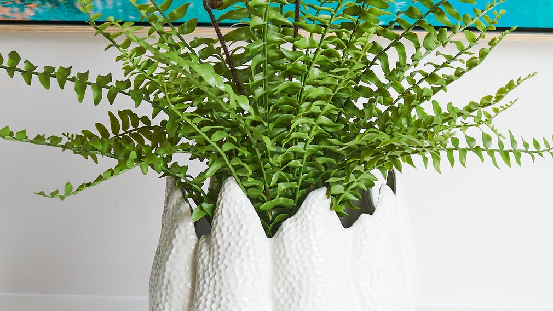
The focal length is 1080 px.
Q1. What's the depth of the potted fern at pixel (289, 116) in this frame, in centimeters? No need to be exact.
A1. Somewhere near 78 centimeters.

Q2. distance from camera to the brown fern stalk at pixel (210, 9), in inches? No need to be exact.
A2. Its depth is about 31 inches.

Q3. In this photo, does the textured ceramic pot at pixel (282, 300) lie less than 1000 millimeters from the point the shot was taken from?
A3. yes

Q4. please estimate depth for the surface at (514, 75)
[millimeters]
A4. 1090 millimeters or so.

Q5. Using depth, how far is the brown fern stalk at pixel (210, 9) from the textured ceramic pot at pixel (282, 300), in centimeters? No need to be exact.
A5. I get 21 centimeters.

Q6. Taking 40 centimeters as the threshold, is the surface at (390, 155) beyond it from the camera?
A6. yes

